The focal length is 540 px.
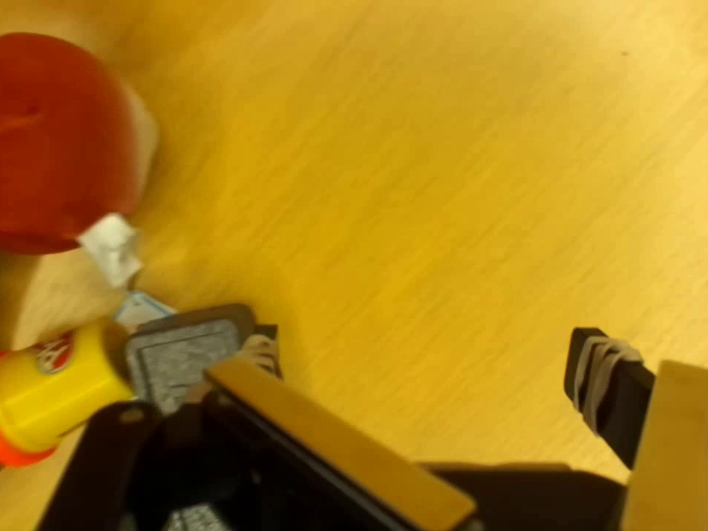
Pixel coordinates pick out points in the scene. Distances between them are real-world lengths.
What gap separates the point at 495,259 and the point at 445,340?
0.042 meters

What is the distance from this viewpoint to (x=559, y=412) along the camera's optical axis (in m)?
0.249

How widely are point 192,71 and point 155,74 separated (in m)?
0.016

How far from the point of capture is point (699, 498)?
0.080 metres

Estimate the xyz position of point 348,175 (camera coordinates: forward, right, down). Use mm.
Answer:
(233, -3, -39)

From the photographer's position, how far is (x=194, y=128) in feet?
0.756

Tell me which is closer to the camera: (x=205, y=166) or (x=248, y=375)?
(x=248, y=375)

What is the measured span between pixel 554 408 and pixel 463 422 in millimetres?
41

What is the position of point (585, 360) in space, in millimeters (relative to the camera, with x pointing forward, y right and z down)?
(157, 65, 27)

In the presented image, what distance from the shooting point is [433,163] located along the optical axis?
0.762ft

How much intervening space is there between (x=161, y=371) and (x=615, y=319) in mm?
194

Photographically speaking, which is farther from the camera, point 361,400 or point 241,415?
point 361,400

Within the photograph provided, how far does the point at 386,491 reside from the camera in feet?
0.256

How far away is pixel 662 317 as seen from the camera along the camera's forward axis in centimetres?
24.2

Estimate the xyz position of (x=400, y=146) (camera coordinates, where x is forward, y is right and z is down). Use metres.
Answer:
(0.231, 0.019, -0.051)

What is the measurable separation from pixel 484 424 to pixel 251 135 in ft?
0.545

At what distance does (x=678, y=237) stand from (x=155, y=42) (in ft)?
0.775

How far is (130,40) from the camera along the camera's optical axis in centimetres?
22.6

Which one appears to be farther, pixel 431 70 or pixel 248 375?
pixel 431 70

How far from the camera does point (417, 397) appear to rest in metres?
0.248

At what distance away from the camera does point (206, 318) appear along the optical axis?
216 millimetres
